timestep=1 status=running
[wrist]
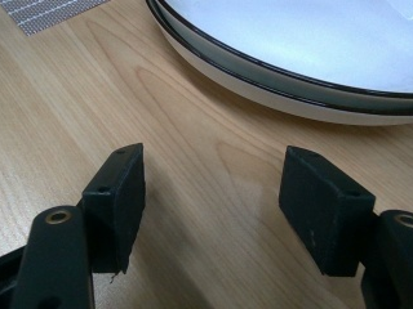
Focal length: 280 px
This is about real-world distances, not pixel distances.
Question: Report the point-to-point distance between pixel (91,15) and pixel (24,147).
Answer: ~9.3cm

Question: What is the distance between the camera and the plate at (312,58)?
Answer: Roughly 13.9cm from the viewpoint.

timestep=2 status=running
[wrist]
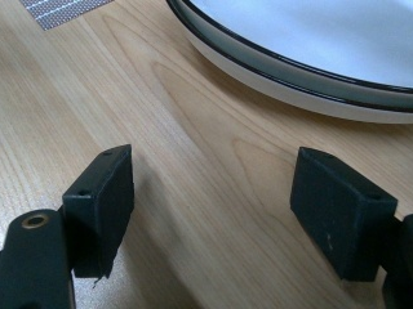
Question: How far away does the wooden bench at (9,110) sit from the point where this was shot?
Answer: It's roughly 12.2cm from the lens.

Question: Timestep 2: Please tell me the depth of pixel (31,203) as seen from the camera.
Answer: Depth: 10.1cm.

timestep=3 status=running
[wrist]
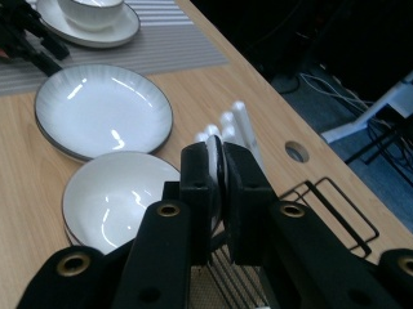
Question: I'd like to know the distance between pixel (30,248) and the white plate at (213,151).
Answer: Roughly 26.3cm in a straight line.

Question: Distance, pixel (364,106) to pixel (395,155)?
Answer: Close to 38.7cm.

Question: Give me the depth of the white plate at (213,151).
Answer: I'd estimate 10.4cm.

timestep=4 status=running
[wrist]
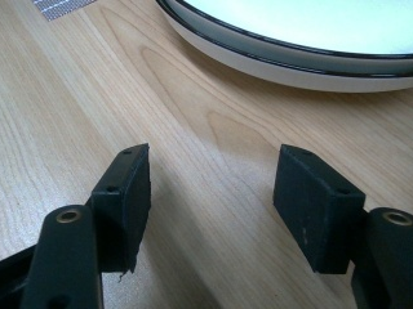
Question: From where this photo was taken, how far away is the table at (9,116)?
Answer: It's about 12.9cm away.

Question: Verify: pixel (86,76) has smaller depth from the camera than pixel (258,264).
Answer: No

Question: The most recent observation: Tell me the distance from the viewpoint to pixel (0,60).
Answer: 14.9cm from the camera.

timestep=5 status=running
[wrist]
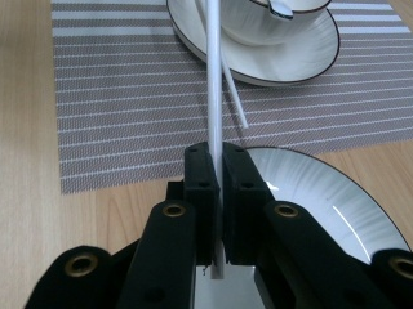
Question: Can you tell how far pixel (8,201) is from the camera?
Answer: Somewhere near 17.6cm.

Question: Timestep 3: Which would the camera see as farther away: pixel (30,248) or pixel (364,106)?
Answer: Pixel (364,106) is further.

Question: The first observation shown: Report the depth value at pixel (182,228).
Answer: I'd estimate 10.2cm.

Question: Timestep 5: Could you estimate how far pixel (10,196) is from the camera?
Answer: About 17.7cm from the camera.

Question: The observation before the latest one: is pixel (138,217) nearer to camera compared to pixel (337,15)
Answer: Yes

